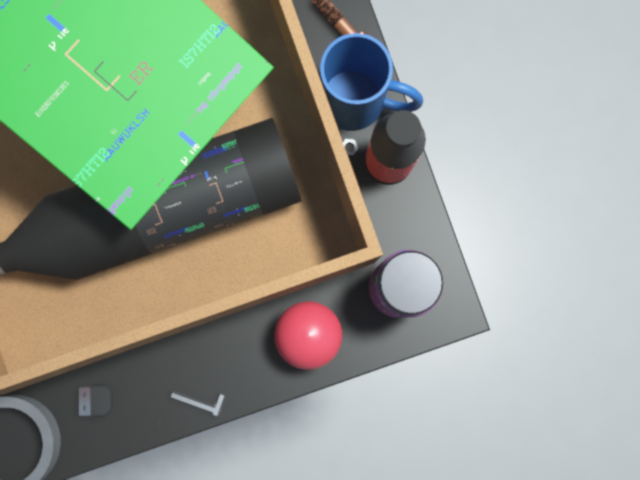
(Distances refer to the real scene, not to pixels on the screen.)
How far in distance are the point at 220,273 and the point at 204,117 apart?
192 millimetres

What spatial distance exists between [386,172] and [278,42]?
19.6cm

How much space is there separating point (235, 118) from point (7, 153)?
0.24 m

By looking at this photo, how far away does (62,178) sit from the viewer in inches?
34.59

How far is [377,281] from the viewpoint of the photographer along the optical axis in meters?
0.77

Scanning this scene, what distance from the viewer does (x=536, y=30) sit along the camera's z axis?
185.3cm

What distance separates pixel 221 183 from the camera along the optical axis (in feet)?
2.59

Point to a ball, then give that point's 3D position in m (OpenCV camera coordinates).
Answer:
(308, 335), at (-0.011, 0.090, 0.800)

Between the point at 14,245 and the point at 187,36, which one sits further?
the point at 14,245

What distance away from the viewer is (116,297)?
2.845ft

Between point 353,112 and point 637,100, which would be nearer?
point 353,112

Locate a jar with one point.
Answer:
[406,284]

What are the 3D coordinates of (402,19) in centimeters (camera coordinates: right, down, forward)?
(18.1, -48.4, 185.5)

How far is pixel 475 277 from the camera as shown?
180.2 cm

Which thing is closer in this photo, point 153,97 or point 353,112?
point 153,97

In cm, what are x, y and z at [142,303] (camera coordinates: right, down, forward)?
(-18.2, 6.5, 86.7)

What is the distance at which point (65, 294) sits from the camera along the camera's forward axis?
34.15 inches

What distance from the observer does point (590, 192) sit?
182.0cm

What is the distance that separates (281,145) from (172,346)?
0.24 meters
